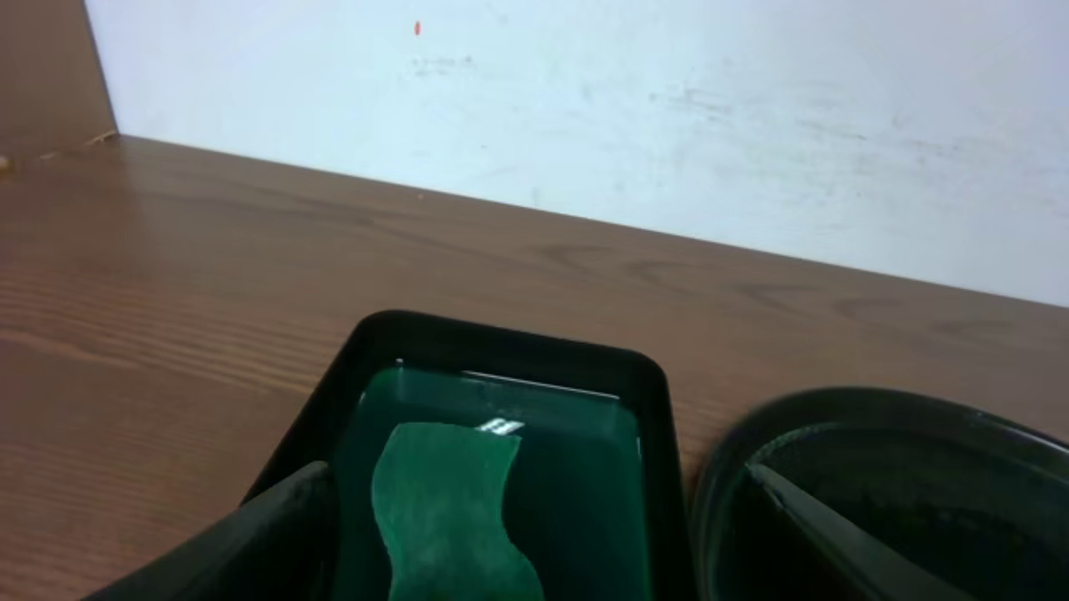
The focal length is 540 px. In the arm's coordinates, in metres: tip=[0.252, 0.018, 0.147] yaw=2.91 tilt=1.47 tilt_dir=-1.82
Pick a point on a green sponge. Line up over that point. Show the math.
Green sponge: pixel (458, 561)
Spot straight below the gripper: below the picture
Offset right in the picture: about -0.012 m
Offset up in the picture: about 0.069 m
Picture right, in the arm's axes = (cos(yaw), sin(yaw)) = (cos(2.91), sin(2.91)) = (-0.973, 0.230)
Picture up, in the arm's axes = (-sin(yaw), cos(yaw)) = (-0.230, -0.973)
Move = offset right * picture right + offset up * picture up = -0.012 * (-0.973, 0.230) + 0.069 * (-0.230, -0.973) = (-0.004, -0.070) m
Target = tip + move = (0.252, 0.018) + (-0.004, -0.070) = (0.248, -0.052) m
Distance to move = sqrt((-0.004)^2 + (-0.070)^2) = 0.070 m
Lined up before moving (within 0.02 m)? 0.070 >= 0.02, so no
